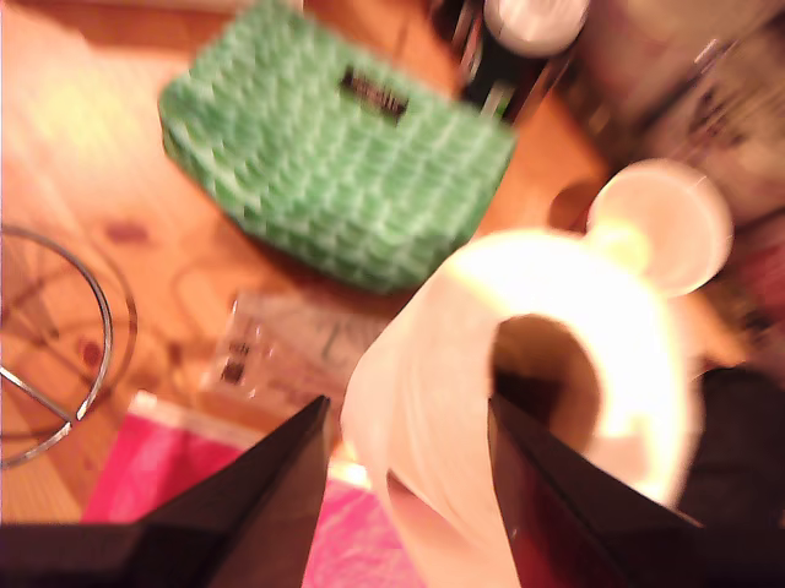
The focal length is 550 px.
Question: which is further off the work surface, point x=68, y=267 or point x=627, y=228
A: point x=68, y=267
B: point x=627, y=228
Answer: B: point x=627, y=228

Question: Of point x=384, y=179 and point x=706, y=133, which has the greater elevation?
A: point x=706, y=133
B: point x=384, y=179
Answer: A: point x=706, y=133

